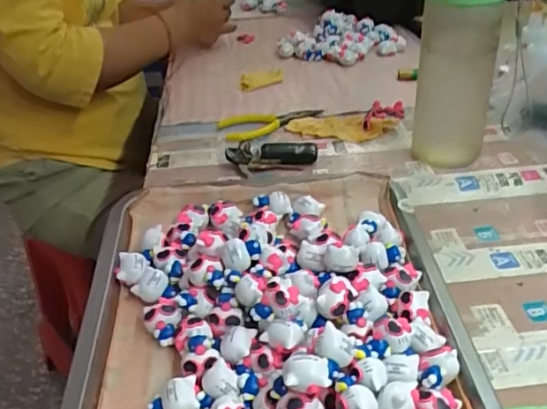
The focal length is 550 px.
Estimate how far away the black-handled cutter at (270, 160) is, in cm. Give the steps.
Edges: (226, 159), (317, 159)
Actual size parallel to the image plane ≈ 9.4 cm
Size in pixels = 317 - 226 = 91 px
Depth = focal length · actual size / size in pixels = 550 · 9.4 / 91 = 56.8 cm
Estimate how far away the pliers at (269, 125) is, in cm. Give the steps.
Edges: (216, 126), (323, 110)
Actual size parallel to the image plane ≈ 12.6 cm
Size in pixels = √((323 - 216)² + (126 - 110)²) = 108 px
Depth = focal length · actual size / size in pixels = 550 · 12.6 / 108 = 64.2 cm
